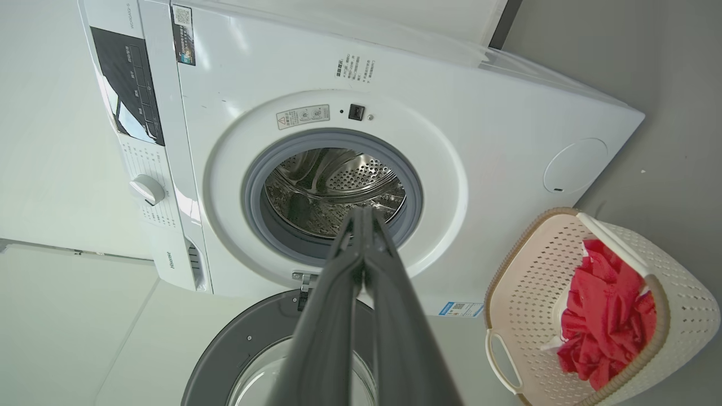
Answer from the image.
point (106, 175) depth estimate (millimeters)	1044
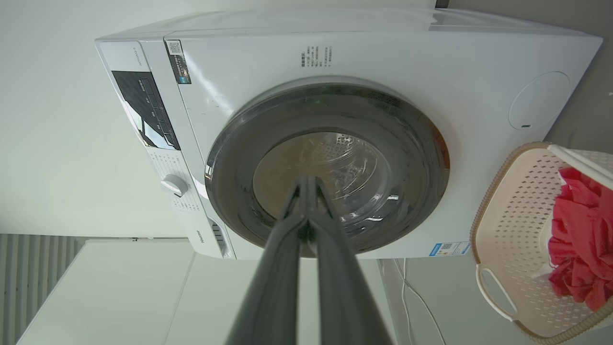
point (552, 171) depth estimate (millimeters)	419
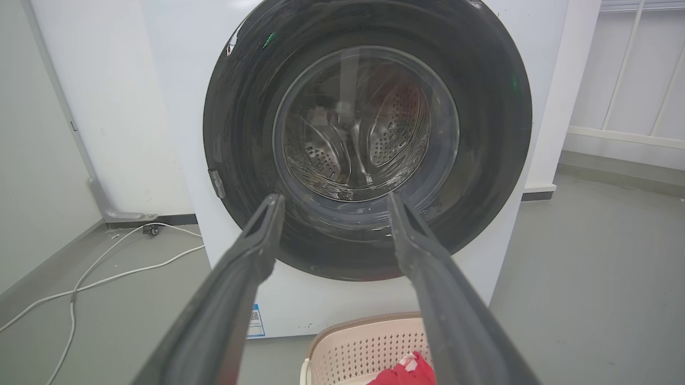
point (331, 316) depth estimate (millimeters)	611
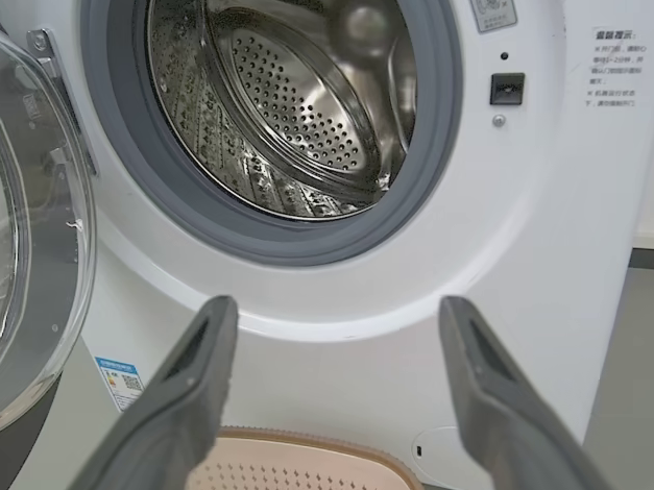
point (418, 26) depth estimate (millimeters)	372
